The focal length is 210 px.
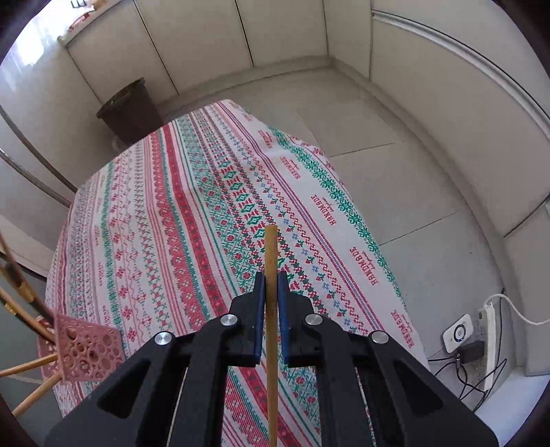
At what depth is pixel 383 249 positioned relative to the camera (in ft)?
1.432

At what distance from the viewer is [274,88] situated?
842mm

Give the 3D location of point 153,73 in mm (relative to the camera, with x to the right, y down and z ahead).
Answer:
(-561, -730, 683)

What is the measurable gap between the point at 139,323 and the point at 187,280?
0.281 ft

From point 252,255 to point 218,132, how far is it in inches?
8.31

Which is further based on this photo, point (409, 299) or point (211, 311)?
point (409, 299)

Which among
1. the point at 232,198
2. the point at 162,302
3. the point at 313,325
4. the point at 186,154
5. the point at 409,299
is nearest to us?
the point at 313,325

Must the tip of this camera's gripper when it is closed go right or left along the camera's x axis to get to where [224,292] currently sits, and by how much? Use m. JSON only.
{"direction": "left", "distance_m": 0.046}

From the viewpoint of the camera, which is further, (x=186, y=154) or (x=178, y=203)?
(x=186, y=154)

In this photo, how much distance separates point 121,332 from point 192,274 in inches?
5.21

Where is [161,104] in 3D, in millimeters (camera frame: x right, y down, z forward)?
(-569, -637, 850)

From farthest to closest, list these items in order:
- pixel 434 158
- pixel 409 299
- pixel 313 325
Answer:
pixel 434 158, pixel 409 299, pixel 313 325

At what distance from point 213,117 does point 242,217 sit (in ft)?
0.737

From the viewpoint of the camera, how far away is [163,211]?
0.246 m

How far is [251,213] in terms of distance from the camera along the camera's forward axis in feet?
0.749

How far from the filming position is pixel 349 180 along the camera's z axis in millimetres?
536

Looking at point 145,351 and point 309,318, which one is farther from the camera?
point 309,318

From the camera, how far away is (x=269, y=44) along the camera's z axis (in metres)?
0.732

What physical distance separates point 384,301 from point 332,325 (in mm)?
121

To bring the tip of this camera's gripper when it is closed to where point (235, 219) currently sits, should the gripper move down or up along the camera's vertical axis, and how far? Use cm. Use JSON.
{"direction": "up", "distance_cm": 4.5}

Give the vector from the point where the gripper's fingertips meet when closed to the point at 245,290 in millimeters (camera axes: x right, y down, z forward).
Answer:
(-25, 22, 61)

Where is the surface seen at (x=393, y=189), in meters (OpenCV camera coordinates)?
(0.329, -0.103, 0.500)

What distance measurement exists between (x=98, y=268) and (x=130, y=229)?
88 millimetres

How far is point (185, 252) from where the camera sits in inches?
8.69

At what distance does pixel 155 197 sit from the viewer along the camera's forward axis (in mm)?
257

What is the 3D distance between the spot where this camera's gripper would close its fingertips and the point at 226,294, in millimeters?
81

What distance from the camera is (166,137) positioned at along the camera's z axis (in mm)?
331
